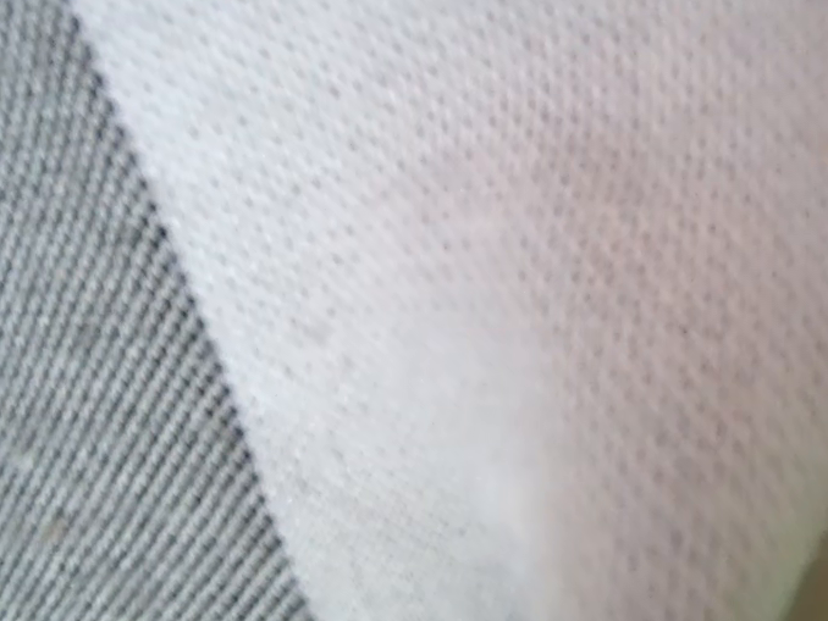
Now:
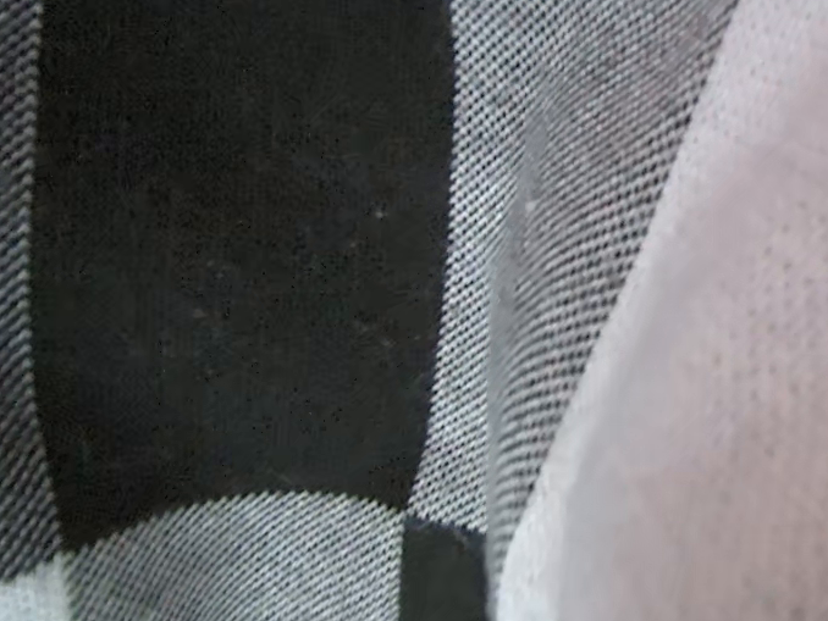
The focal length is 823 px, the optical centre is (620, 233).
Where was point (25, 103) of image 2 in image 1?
out of view
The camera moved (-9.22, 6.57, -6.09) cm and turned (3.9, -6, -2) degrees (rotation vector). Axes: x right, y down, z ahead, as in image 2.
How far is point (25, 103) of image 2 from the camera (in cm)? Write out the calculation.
Match in image 1: out of view, so can't triangulate
Depth by eye ≈ 14.0 cm
